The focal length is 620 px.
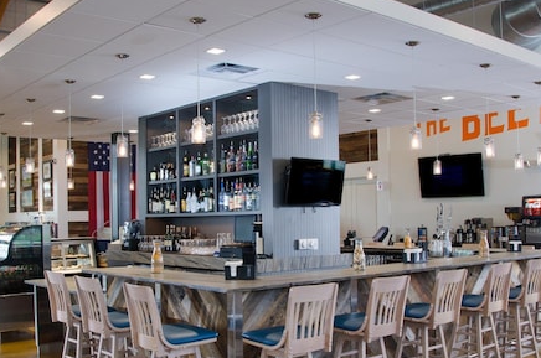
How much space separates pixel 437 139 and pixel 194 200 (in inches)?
244

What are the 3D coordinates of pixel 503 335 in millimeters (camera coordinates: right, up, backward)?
(2235, -1506, -5959)

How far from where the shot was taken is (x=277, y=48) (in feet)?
16.8

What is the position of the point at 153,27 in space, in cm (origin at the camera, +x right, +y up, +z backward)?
(-86, 110, -450)

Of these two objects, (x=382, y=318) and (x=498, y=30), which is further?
(x=498, y=30)

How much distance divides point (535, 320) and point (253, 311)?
148 inches

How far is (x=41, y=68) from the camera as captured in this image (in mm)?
5592

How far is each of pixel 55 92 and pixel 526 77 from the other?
4.94 metres

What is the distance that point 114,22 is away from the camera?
438cm

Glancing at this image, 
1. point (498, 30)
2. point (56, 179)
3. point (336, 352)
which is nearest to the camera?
point (336, 352)

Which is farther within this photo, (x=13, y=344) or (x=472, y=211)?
(x=472, y=211)

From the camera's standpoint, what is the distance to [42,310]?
21.4 feet

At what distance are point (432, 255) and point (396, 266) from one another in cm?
169

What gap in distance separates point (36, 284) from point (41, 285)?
0.10 meters

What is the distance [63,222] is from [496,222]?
9185 millimetres

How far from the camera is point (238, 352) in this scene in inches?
159

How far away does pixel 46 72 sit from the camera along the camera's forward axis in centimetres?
572

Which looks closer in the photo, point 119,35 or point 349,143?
point 119,35

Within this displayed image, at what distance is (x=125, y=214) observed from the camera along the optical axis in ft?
31.0

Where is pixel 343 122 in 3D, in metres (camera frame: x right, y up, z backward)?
(1.05, 0.83, -9.07)

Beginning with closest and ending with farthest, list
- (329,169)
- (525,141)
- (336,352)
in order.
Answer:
(336,352) → (329,169) → (525,141)

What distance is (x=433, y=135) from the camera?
39.7 feet

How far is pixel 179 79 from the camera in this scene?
243 inches
